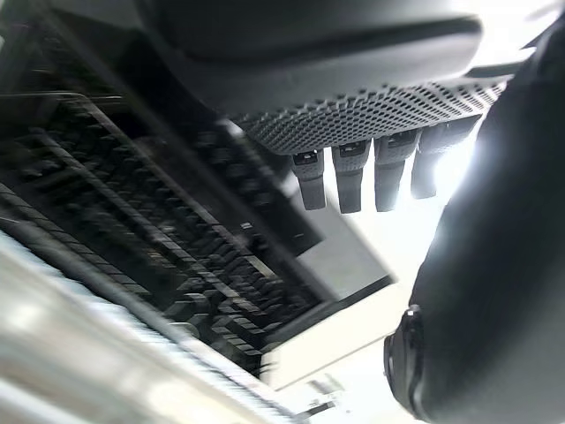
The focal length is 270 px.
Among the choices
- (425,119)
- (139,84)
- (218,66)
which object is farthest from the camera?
(139,84)

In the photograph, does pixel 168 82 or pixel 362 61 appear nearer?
pixel 362 61

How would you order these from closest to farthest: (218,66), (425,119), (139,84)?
(218,66)
(425,119)
(139,84)

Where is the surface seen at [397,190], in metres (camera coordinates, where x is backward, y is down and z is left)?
(-0.153, -0.019, -0.058)

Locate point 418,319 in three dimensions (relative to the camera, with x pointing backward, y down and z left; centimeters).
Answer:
(-7.7, 2.8, -3.5)

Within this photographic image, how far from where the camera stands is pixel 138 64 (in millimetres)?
179

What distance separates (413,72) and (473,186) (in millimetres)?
34

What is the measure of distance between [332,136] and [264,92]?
1.05 inches

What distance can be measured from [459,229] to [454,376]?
3.6 centimetres

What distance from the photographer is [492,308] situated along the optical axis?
0.189ft

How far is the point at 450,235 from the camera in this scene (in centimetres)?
7.3

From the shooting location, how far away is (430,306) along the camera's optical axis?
0.240 ft

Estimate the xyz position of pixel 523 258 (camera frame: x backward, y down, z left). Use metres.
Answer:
(-0.055, 0.007, -0.047)

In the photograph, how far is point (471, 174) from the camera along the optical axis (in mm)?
67

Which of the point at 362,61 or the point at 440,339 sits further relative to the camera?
the point at 440,339

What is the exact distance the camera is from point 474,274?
62 millimetres

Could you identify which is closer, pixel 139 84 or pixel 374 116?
pixel 374 116

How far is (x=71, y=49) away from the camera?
168mm

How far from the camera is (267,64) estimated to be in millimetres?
44

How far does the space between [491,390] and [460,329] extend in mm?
13

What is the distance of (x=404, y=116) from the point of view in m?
0.06

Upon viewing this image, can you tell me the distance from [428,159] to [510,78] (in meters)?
0.08
